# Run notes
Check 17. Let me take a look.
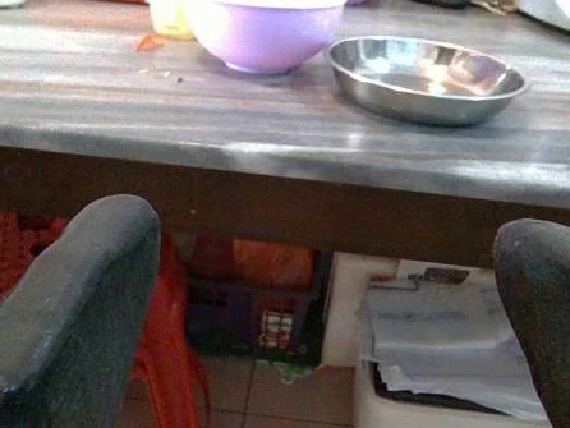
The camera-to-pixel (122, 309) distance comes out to 0.080 m.
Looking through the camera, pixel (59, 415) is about 0.063 m away.
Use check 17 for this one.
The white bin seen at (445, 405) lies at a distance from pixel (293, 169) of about 0.625 m.
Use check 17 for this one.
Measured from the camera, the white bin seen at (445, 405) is 0.794 m away.
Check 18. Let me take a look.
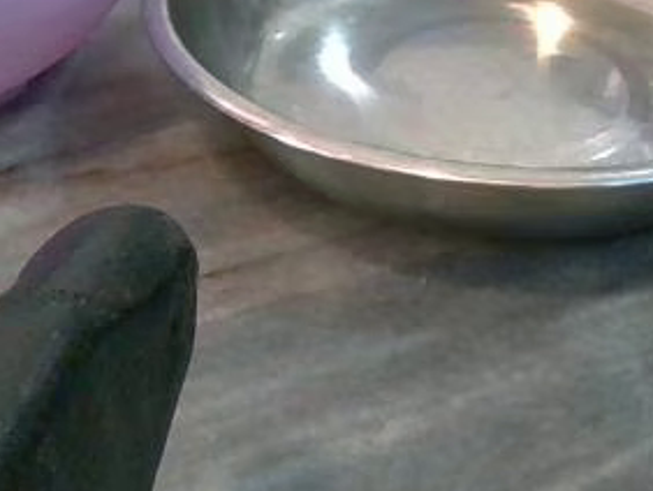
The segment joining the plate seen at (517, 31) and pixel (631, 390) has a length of 0.119 m.
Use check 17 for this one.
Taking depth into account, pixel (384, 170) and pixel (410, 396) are 0.596 m apart.
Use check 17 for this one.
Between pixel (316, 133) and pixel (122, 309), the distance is 0.266 m.
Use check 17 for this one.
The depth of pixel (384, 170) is 0.307 m.
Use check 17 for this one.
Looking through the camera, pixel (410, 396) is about 0.800 m away.
